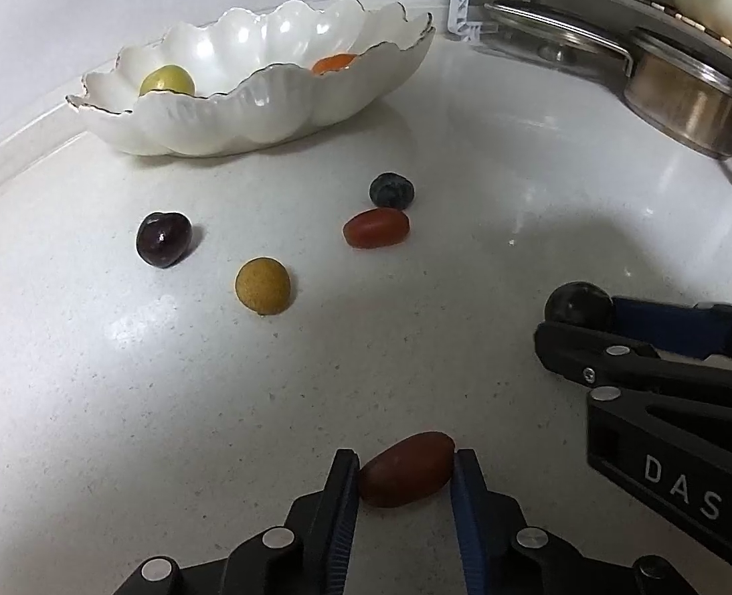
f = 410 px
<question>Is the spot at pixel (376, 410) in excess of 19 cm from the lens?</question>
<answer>nope</answer>
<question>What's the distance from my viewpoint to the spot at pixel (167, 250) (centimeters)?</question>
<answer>Somewhere near 18.0 cm.</answer>
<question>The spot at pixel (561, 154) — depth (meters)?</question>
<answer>It's about 0.258 m away.</answer>
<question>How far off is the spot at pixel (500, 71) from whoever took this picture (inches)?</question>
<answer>Approximately 14.9 in.</answer>
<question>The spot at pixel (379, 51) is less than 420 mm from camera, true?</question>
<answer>yep</answer>
